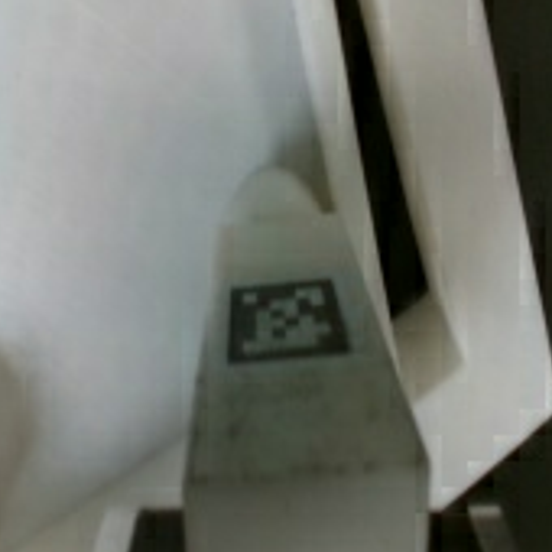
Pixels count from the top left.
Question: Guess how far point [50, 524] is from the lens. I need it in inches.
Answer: 6.3 in

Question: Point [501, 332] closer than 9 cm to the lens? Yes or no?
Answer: no

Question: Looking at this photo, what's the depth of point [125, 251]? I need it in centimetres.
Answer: 14.9 cm

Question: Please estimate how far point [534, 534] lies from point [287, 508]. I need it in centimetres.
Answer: 14.5 cm

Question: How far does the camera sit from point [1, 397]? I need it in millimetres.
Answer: 156 mm

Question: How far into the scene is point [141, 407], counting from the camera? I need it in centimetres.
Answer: 15.7 cm

